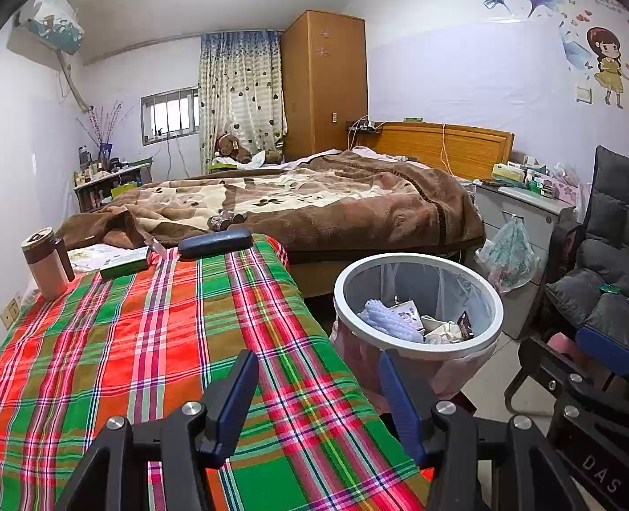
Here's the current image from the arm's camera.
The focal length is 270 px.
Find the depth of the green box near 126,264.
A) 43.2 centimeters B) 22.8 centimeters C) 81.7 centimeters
A
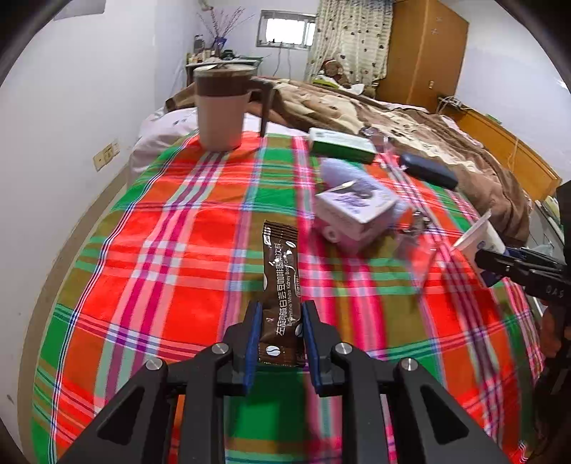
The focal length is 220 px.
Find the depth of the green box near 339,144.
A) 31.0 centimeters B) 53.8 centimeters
A
